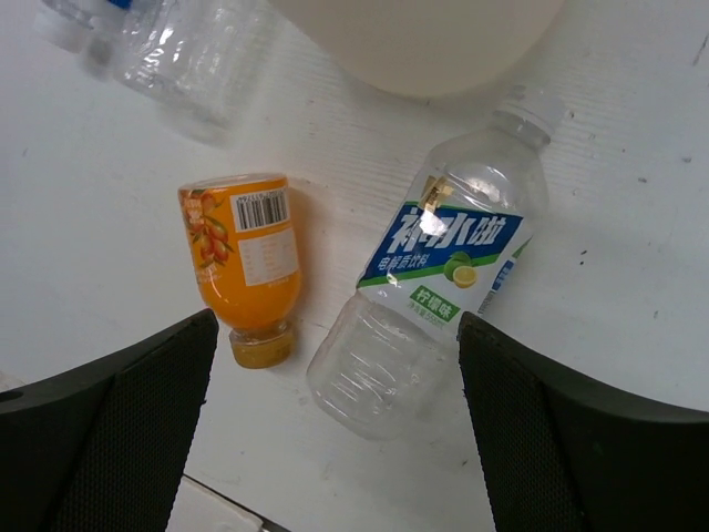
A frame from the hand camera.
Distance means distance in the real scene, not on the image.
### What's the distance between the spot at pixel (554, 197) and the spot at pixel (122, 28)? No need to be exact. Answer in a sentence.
Measured in 3D, the distance from the spot at pixel (554, 197) to the spot at pixel (122, 28) is 334 mm.

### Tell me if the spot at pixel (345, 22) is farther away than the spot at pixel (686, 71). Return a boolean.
false

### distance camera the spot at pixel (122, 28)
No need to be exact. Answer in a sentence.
From the viewpoint of this photo, the spot at pixel (122, 28) is 327 mm away.

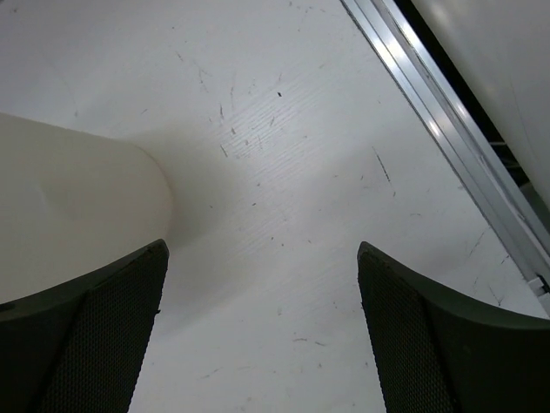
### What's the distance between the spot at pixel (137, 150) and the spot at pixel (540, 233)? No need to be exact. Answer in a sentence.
Measured in 3D, the distance from the spot at pixel (137, 150) to the spot at pixel (540, 233) is 445 mm.

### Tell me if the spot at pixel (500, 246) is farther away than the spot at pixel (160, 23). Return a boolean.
false

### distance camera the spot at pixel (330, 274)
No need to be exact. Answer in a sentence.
From the viewpoint of this photo, the spot at pixel (330, 274) is 370 mm away.

